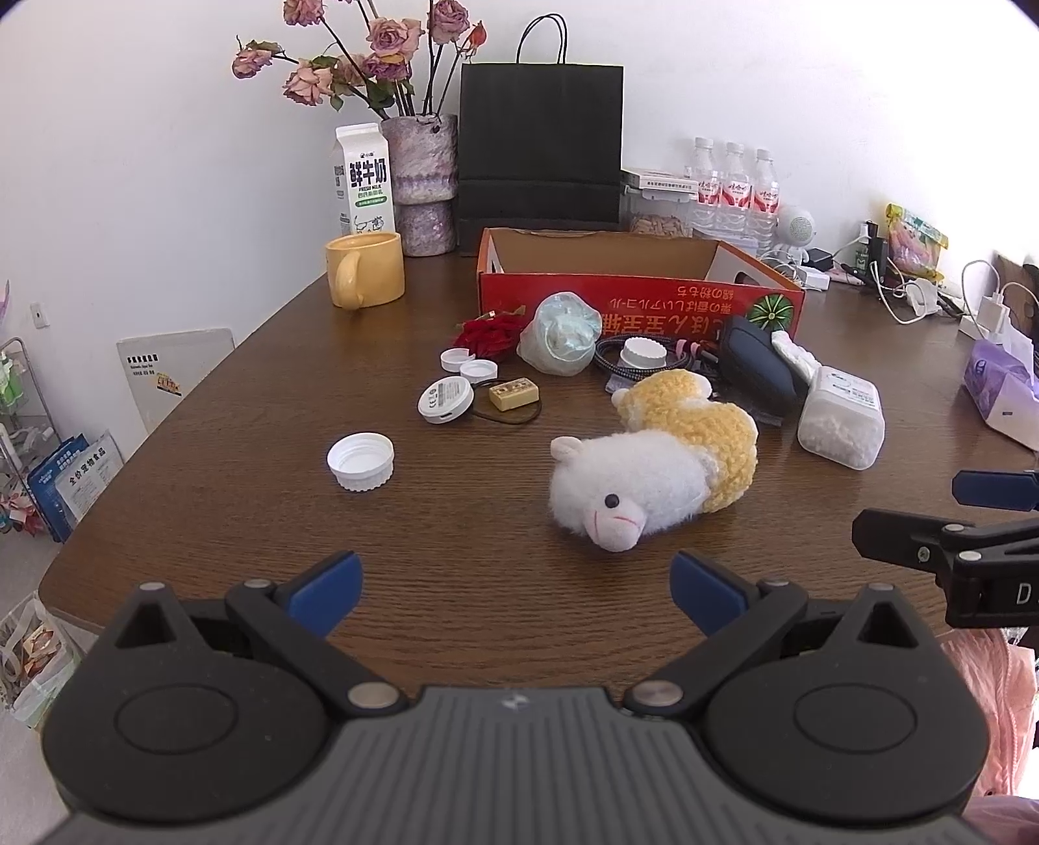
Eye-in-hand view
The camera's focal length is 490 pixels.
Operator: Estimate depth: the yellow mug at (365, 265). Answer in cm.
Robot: 51.8 centimeters or so.
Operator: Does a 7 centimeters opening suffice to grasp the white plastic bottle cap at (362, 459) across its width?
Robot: Yes
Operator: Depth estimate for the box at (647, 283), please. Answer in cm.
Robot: 41.2 centimeters or so.
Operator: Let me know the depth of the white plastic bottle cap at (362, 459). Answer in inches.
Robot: It's 11.0 inches away.
